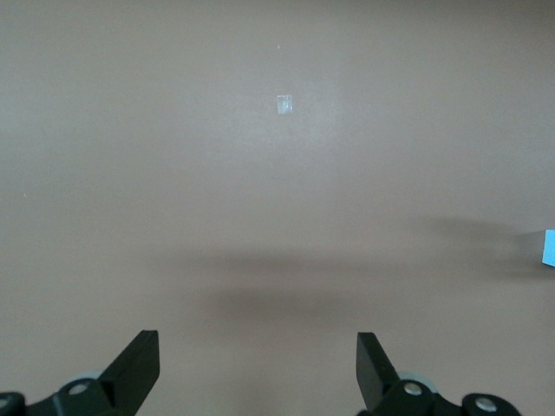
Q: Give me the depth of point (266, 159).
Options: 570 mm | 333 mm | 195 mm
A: 570 mm
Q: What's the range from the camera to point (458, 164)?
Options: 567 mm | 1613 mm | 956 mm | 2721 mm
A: 567 mm
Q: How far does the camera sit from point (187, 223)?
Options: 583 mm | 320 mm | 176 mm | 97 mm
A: 583 mm
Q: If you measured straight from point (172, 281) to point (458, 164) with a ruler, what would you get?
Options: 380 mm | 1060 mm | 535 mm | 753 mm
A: 535 mm
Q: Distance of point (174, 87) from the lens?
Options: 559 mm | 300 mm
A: 559 mm
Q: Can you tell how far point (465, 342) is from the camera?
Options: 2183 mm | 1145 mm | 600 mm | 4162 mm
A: 600 mm
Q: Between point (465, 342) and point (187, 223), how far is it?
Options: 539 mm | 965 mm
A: 539 mm
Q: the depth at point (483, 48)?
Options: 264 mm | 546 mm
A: 546 mm
